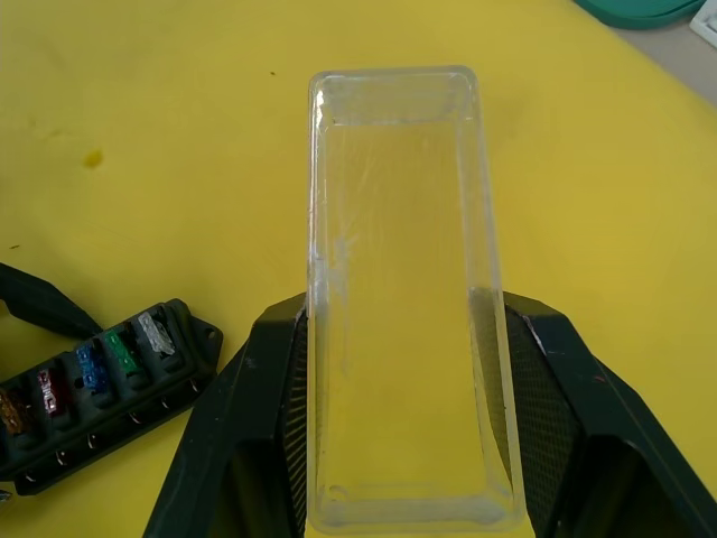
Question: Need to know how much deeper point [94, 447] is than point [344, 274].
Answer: About 82 mm.

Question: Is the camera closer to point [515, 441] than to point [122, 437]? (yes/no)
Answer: Yes.

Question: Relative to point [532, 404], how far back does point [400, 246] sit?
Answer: About 25 mm.

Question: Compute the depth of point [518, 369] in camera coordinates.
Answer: About 77 mm.

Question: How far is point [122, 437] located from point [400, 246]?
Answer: About 156 mm.

